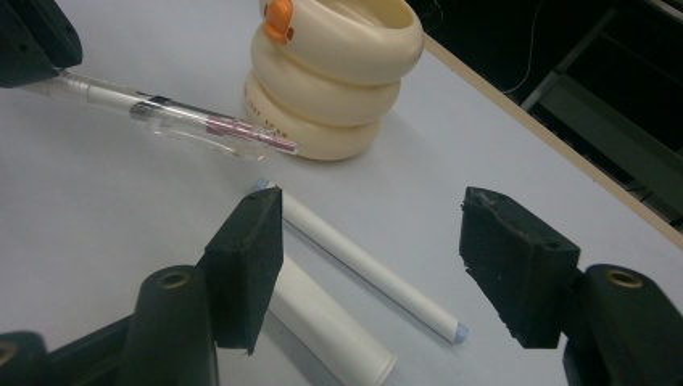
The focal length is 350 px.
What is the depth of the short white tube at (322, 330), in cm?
15.2
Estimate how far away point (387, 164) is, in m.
0.273
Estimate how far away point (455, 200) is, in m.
0.274
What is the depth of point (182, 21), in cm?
30.1
